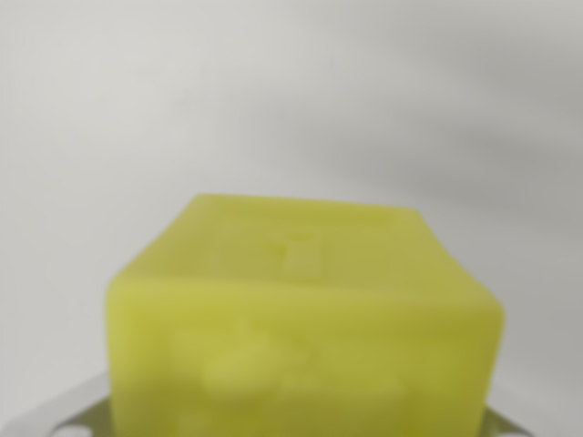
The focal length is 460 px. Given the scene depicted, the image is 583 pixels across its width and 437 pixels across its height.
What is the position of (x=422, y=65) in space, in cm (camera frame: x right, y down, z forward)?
(8.6, -10.8, 32.4)

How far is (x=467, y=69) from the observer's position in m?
0.324

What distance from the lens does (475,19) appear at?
0.314m

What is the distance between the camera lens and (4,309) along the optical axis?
38.3 centimetres

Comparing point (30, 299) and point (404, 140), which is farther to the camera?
point (30, 299)

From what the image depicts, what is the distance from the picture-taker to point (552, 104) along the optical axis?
13.04 inches

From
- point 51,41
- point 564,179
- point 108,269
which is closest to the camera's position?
point 51,41

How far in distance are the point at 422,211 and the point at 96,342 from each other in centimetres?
29.1

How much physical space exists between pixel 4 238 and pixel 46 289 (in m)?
0.051

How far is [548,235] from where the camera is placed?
0.361m

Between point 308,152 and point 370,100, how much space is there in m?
0.058

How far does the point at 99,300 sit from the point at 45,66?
0.184 meters

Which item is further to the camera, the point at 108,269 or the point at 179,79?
the point at 108,269

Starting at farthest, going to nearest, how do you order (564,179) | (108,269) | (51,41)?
(108,269)
(564,179)
(51,41)

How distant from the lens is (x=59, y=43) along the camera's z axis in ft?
1.059

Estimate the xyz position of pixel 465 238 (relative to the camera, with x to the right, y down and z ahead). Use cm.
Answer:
(13.1, 1.5, 36.3)

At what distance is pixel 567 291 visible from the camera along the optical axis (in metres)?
0.375

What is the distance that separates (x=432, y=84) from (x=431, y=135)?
0.036 m

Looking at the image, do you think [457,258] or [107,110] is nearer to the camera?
[107,110]

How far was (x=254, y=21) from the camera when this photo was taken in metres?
0.316

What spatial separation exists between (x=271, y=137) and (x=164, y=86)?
8.3cm

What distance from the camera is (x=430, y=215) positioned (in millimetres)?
357

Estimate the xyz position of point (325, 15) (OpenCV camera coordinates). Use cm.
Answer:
(1.8, -13.9, 31.5)
